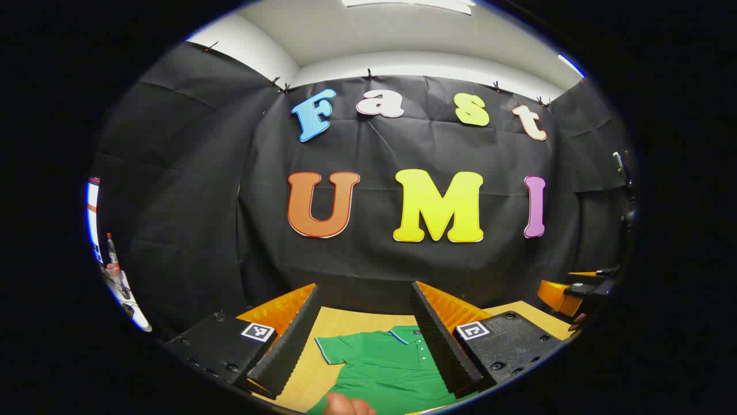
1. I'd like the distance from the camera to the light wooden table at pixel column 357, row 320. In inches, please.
21.4 inches.
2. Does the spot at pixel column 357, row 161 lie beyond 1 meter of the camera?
Nope.
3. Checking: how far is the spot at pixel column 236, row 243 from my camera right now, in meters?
0.651 meters.
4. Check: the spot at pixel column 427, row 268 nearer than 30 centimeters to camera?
Nope.
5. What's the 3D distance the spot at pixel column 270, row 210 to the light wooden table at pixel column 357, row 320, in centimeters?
59.5 centimeters.
